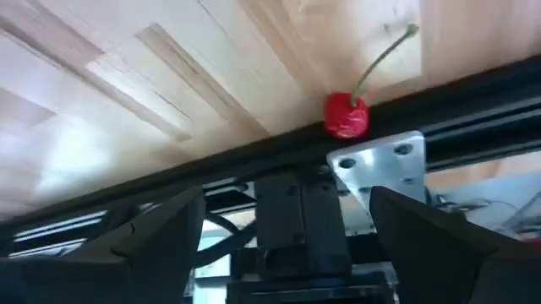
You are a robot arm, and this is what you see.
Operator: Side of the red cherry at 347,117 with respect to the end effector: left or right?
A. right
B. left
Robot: A.
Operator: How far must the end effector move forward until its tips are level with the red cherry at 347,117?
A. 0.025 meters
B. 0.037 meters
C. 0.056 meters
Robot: B.
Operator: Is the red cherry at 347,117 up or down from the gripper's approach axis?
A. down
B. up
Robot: B.
